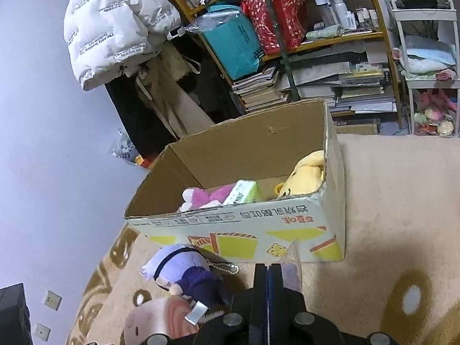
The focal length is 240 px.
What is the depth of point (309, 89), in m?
0.897
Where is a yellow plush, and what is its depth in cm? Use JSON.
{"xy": [305, 179], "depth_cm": 22.3}
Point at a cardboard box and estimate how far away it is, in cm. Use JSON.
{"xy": [262, 146], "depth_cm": 31.6}
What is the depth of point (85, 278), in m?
0.980
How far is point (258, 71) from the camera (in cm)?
87.2
